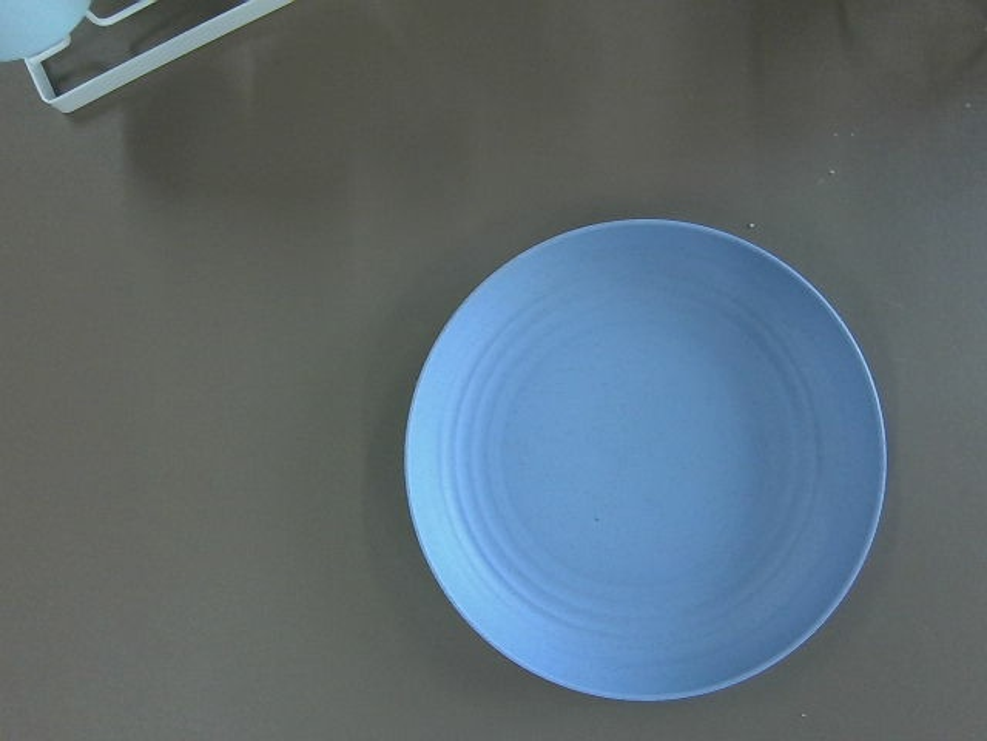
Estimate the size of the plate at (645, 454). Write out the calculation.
Real span ~ 22.9 cm
Opposite edges: (406, 460), (884, 460)
Apparent span = 884 - 406 = 478 px
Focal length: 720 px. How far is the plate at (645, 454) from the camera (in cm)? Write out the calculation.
Depth = focal length * real span / apparent span = 720 * 22.9 / 478 = 34.5 cm
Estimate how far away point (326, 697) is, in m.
0.368
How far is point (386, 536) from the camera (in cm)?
36.9
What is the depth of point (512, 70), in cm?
37.2
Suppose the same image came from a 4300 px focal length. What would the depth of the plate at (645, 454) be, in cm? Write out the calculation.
Depth = focal length * real span / apparent span = 4300 * 22.9 / 478 = 206.0 cm
